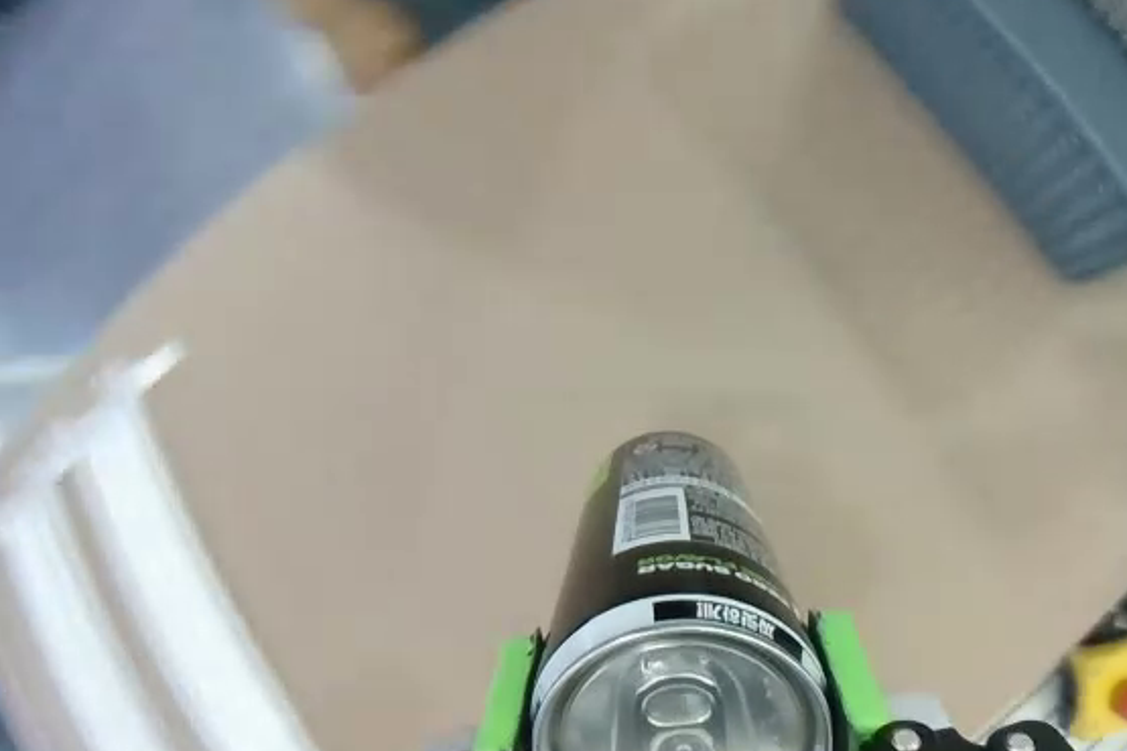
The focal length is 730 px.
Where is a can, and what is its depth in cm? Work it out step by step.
Location: (681, 733)
Endpoints: (547, 646), (811, 646)
Span in the image = 811 - 547 = 264 px
Physical span ≈ 4.5 cm
Depth = focal length * physical span / span in the image = 730 * 4.5 / 264 = 12.4 cm
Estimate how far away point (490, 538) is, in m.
0.43
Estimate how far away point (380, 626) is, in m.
0.42
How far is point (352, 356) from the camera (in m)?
0.44
